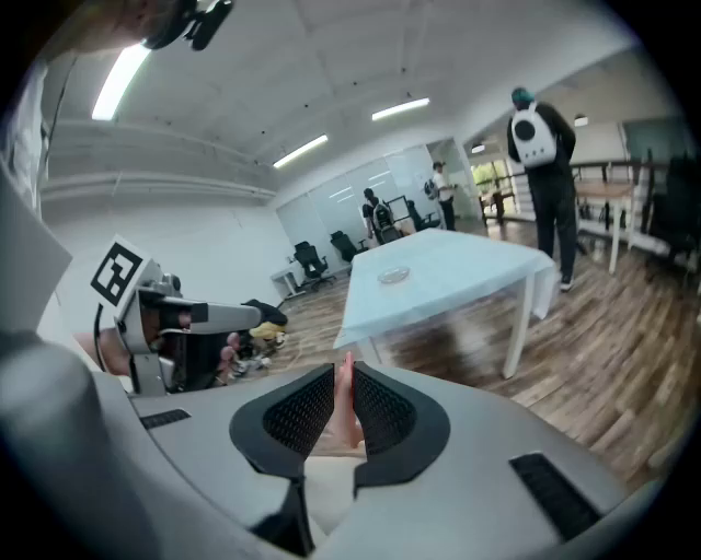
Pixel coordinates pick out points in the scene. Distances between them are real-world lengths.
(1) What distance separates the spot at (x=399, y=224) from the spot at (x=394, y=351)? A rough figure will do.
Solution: 2.7 metres
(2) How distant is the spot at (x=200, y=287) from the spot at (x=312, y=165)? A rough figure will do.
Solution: 3.8 metres
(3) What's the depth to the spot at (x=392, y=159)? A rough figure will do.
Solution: 3.5 metres
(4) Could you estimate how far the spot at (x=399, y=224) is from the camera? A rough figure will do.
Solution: 3.2 metres
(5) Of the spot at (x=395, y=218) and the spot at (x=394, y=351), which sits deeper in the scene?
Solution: the spot at (x=395, y=218)
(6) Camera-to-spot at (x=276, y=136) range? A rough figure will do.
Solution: 2.8 metres
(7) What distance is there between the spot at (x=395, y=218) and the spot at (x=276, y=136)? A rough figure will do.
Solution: 3.2 metres
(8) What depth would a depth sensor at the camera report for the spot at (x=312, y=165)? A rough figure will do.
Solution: 3.8 metres
